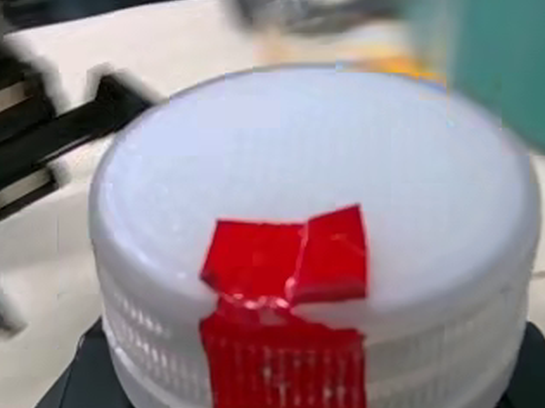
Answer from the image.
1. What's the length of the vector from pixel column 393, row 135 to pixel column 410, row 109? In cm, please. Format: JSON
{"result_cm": 0.5}
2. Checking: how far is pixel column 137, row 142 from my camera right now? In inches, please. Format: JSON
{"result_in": 2.5}
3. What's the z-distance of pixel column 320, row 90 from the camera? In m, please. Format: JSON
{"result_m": 0.070}
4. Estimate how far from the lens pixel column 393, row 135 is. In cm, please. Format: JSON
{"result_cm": 6.5}
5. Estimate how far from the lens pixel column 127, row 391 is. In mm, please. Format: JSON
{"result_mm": 63}
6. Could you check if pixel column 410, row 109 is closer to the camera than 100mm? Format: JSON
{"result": true}
